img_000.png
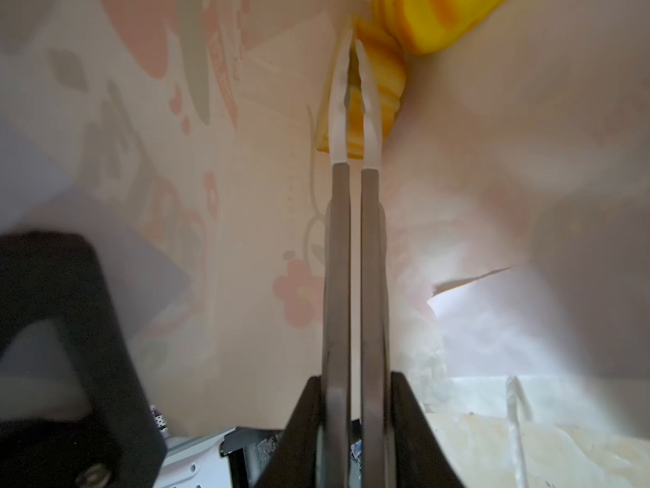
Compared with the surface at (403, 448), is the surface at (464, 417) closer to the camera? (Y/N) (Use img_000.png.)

N.

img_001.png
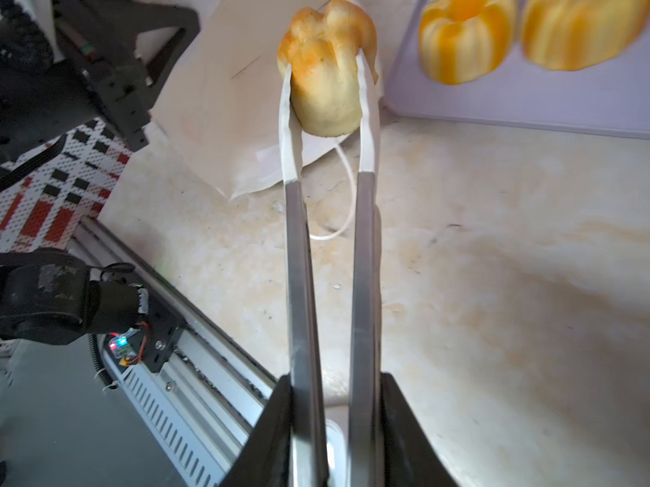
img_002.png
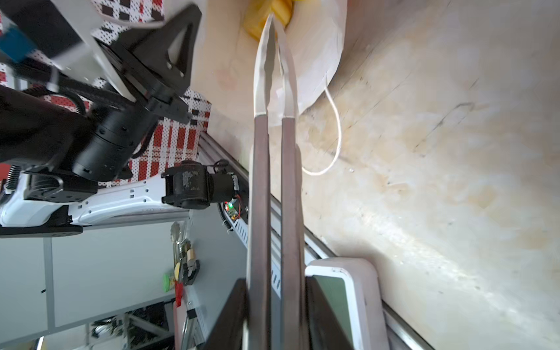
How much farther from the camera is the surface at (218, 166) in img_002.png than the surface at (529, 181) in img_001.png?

29.6 cm.

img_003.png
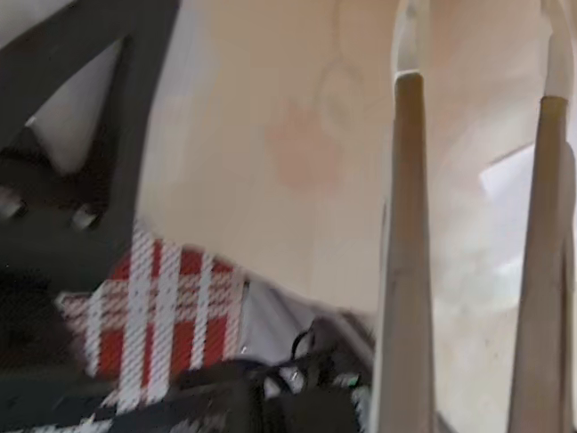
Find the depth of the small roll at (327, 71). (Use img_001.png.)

Approximately 13.1 cm.

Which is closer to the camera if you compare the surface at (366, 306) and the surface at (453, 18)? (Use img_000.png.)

The surface at (366, 306).

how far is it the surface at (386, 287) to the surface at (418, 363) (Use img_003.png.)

Approximately 1.2 cm.

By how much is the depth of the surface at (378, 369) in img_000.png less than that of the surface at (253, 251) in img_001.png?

26.3 cm.

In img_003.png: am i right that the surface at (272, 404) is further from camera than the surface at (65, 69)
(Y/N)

Y.

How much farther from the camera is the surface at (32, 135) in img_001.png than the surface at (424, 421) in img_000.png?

9.7 cm.

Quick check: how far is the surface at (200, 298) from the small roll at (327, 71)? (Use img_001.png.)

Approximately 31.8 cm.

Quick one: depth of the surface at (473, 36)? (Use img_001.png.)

Approximately 23.6 cm.

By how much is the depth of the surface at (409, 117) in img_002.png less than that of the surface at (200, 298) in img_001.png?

13.2 cm.

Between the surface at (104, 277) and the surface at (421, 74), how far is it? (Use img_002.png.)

Approximately 105.2 cm.

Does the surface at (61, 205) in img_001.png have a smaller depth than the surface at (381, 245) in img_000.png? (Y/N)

N.

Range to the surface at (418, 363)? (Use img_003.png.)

Approximately 8.8 cm.

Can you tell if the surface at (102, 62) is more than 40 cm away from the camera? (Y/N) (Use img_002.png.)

N.

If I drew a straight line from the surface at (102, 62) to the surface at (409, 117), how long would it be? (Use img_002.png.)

Approximately 28.6 cm.

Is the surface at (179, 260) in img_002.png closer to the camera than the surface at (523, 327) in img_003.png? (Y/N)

N.

